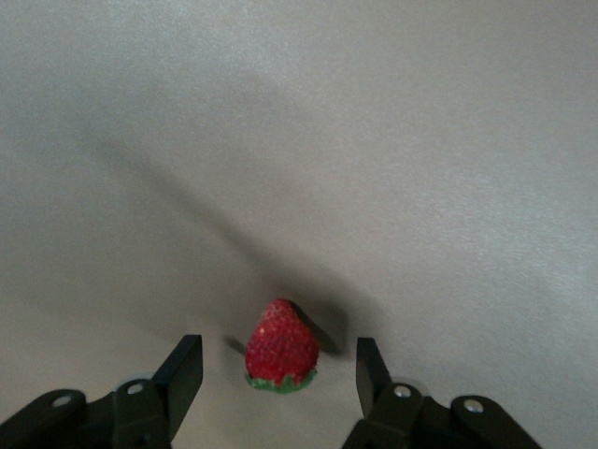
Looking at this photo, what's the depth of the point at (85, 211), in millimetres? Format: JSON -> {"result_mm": 158}
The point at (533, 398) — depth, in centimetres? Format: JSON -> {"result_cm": 15.4}
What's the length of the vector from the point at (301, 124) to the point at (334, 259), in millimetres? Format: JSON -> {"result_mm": 57}
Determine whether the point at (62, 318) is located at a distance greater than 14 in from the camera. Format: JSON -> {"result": false}
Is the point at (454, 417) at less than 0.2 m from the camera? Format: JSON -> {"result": true}
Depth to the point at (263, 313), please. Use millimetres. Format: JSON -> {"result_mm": 152}
